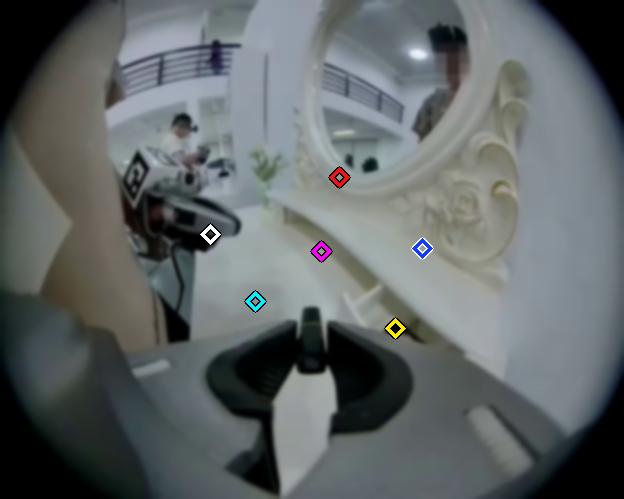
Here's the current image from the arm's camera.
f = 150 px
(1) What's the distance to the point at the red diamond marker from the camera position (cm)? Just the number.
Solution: 36.1
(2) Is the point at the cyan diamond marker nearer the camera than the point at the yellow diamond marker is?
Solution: No.
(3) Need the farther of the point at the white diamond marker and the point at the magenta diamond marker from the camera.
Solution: point at the magenta diamond marker
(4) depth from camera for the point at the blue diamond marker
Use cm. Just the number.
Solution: 23.8
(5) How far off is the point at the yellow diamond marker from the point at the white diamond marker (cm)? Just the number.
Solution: 28.9
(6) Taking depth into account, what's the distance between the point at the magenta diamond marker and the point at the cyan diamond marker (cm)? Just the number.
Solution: 19.7
